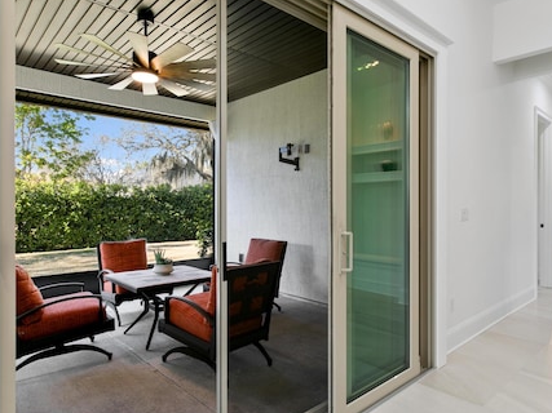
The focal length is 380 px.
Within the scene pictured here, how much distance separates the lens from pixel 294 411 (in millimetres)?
2347

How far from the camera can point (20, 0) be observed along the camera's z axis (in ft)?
10.2

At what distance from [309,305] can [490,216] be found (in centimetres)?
236

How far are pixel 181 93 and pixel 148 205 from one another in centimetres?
216

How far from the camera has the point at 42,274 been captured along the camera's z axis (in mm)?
4886

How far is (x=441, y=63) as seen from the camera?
2871mm

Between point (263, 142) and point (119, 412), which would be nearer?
point (119, 412)

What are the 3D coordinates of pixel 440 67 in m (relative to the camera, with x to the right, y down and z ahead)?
(1.26, -1.06, 2.86)

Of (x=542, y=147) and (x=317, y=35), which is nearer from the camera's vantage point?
(x=317, y=35)

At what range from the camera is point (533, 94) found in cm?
460

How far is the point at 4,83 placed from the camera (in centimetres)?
108

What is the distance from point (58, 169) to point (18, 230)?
905mm

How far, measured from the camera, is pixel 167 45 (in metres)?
4.14

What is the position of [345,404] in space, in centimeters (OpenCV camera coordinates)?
(40, 113, 214)

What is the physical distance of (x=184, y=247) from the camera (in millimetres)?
6177

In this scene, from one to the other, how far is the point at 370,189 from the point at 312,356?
1.62 metres

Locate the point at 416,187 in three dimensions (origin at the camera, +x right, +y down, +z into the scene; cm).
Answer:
(103, -14, 273)

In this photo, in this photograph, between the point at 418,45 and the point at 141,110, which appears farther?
the point at 141,110

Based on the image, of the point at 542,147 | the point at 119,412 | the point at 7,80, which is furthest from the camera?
the point at 542,147

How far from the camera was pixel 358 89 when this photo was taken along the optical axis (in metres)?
2.31

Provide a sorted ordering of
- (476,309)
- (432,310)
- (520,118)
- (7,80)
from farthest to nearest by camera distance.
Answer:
(520,118) > (476,309) > (432,310) > (7,80)

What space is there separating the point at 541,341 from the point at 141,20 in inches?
181

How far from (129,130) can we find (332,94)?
4.16 m
